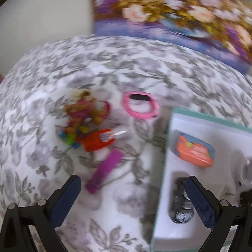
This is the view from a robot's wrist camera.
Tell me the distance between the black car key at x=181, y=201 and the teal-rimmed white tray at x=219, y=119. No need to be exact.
As the crow flies, the black car key at x=181, y=201 to the teal-rimmed white tray at x=219, y=119 is 16 cm.
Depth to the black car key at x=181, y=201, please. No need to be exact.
The black car key at x=181, y=201 has a depth from the camera of 13 cm.
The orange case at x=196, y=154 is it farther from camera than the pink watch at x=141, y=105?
no
